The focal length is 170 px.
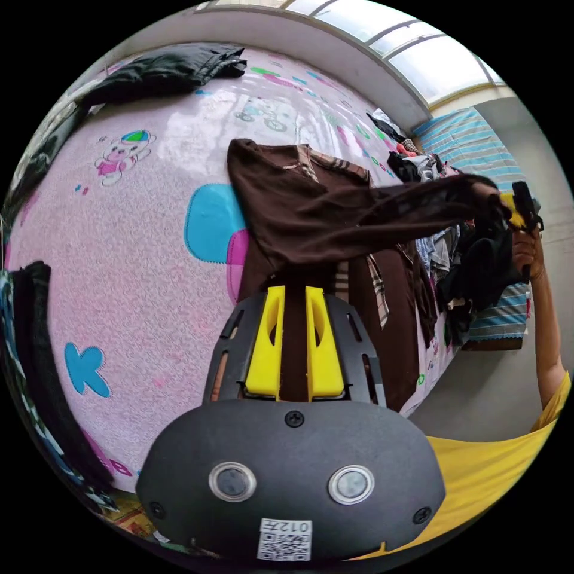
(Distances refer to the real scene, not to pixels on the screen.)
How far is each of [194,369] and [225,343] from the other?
166 millimetres

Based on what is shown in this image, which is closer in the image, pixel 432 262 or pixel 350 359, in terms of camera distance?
pixel 350 359

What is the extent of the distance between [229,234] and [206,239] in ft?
0.117

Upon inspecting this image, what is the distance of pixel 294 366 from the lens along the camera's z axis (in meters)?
0.248

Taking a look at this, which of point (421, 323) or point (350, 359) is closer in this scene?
point (350, 359)

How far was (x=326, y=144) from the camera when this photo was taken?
0.365 metres

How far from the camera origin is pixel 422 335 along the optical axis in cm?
49.4

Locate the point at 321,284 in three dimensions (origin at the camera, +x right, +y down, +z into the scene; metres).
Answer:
(0.056, -0.014, 0.286)

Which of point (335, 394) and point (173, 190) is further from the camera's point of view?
point (173, 190)

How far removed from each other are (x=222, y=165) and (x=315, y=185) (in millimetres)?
183

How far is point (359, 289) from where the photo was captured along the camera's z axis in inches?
12.74

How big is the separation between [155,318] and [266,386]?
200 mm

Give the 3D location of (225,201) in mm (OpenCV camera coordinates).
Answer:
(-102, -144, 231)

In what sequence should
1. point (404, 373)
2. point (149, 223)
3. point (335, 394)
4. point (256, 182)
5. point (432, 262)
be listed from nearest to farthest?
1. point (335, 394)
2. point (149, 223)
3. point (256, 182)
4. point (404, 373)
5. point (432, 262)

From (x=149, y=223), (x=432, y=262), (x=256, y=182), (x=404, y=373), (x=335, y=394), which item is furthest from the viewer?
(x=432, y=262)

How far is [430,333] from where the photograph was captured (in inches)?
19.76

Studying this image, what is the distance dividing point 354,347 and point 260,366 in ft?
0.154

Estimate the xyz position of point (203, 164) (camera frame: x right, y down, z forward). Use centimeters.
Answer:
(-14.7, -21.8, 21.5)

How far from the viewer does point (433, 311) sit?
1.703 ft

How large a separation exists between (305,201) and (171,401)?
0.395 meters

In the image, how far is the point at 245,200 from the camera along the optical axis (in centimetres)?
23.8

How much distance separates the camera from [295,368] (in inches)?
9.81

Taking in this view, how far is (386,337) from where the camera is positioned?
1.176 feet
